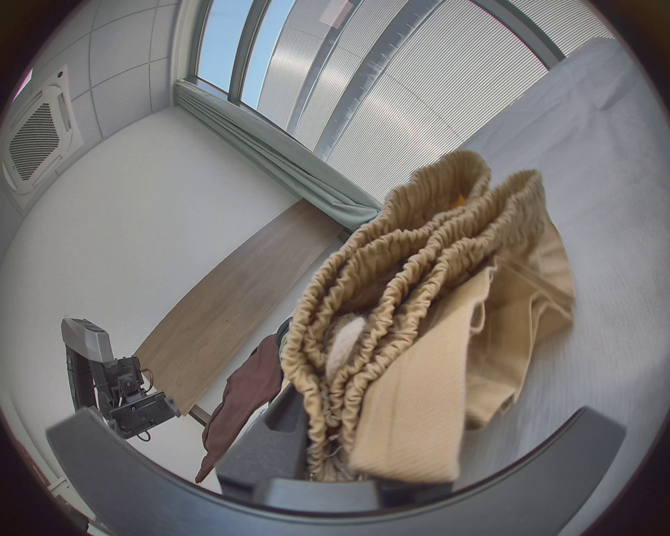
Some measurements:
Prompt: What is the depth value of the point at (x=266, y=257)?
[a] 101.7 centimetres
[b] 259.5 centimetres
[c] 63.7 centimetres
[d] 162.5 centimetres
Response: [a]

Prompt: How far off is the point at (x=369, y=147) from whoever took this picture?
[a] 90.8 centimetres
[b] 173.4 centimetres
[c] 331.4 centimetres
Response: [a]

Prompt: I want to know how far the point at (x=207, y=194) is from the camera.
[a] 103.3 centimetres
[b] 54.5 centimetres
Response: [a]

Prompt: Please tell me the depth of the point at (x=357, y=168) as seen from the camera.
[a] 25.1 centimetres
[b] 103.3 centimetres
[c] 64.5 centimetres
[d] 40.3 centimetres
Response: [b]

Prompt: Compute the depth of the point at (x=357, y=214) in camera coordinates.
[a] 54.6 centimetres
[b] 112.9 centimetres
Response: [b]

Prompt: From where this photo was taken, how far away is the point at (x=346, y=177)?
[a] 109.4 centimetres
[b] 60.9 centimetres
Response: [a]

